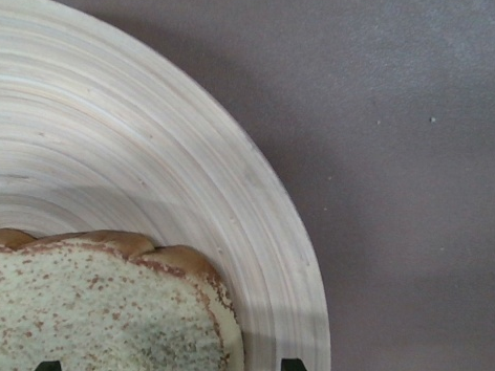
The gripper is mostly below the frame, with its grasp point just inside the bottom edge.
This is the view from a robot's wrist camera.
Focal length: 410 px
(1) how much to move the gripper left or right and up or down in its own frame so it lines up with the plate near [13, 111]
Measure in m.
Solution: 0.064 m to the left / 0.104 m up
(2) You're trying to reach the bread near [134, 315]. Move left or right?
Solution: Left
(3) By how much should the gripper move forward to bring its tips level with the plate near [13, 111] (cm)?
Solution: 1.2 cm
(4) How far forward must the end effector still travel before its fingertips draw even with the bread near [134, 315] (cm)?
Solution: 0.6 cm
